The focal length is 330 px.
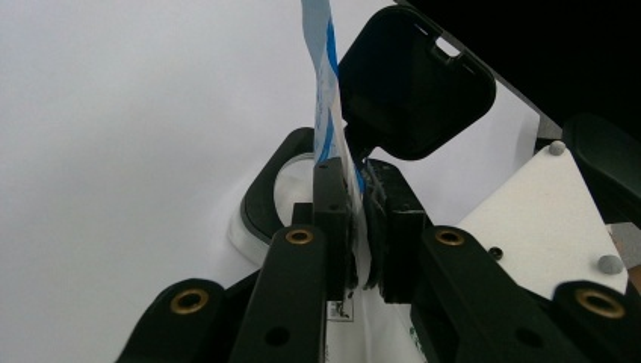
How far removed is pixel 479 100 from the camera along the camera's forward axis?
0.160 m

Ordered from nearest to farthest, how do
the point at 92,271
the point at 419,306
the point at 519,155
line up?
the point at 419,306
the point at 92,271
the point at 519,155

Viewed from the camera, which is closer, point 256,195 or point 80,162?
point 256,195

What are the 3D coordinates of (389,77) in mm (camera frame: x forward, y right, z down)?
(171, 37, -54)

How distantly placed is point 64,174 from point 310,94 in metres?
0.203

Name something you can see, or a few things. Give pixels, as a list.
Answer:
- wipe [325,114]

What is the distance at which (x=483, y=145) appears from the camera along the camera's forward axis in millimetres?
380

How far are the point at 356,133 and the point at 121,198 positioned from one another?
0.164 meters

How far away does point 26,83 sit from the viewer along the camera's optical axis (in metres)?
0.223

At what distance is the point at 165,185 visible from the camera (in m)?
0.235

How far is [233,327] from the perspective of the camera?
6.5cm

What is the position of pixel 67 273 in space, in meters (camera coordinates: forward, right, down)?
(0.197, -0.153, 0.056)

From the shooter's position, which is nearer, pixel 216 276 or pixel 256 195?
pixel 256 195

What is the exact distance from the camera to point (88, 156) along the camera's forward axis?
22.2 centimetres

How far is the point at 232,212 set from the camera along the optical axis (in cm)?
24.6

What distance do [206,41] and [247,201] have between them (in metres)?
0.189

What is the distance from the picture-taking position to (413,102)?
17.5 cm

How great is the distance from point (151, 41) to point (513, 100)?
42.9 cm
